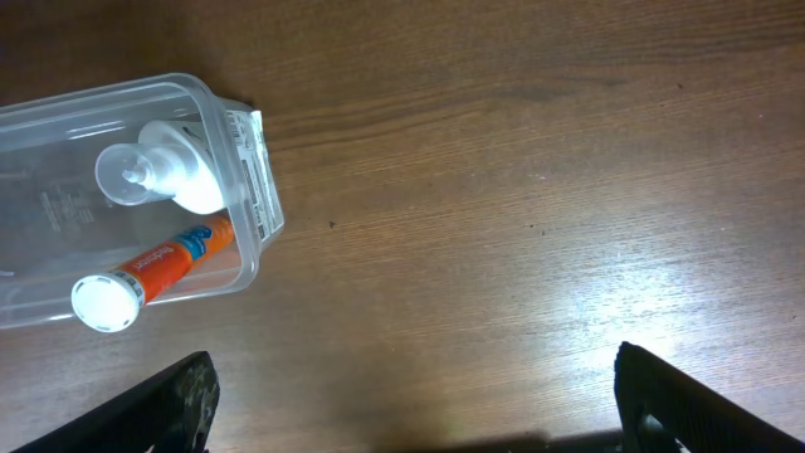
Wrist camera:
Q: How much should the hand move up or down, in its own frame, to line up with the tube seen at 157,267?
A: 0.054 meters down.
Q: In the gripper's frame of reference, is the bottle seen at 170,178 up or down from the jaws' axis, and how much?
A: 0.003 meters up.
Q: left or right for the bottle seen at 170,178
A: Left.
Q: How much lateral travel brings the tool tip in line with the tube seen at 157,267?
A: 0.147 meters left.
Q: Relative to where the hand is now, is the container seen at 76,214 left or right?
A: Left.
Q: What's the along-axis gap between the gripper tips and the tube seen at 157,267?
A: 0.140 meters.
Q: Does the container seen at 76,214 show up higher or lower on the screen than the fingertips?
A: Higher.
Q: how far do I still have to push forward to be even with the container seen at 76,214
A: 0.253 meters.
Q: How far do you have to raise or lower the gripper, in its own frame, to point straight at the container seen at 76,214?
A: 0.068 meters down.
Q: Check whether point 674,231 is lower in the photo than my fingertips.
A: No.
